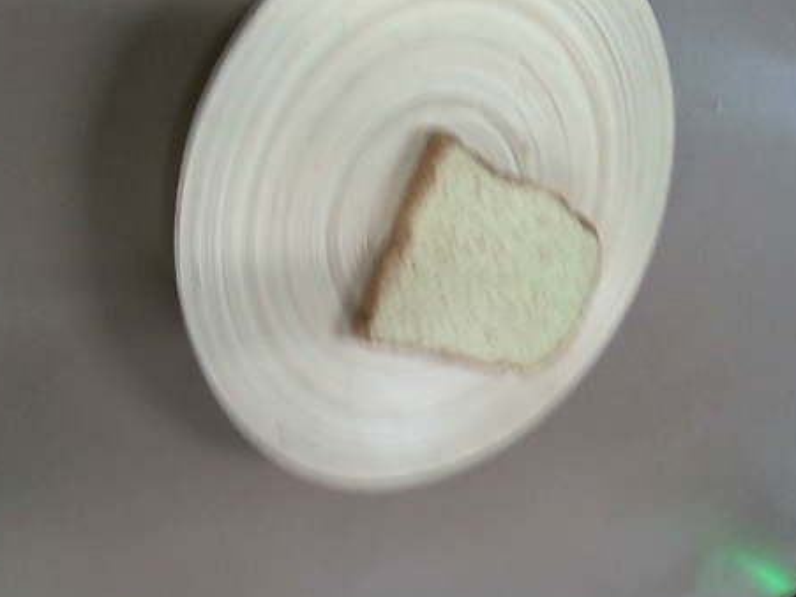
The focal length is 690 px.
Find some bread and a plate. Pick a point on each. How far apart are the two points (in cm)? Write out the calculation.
Bread: pixel (489, 265), depth: about 39.1 cm
Plate: pixel (533, 62), depth: about 35.8 cm
Difference across the image: about 10.3 cm
Depth difference = 39.1 - 35.8 = 3.3 cm
Straight-line distance = sqrt(difference across the image^2 + depth difference^2) = sqrt(10.3^2 + 3.3^2) = 10.8 cm
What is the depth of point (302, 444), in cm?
39.0
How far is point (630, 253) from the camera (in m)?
0.445
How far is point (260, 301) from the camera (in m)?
0.339
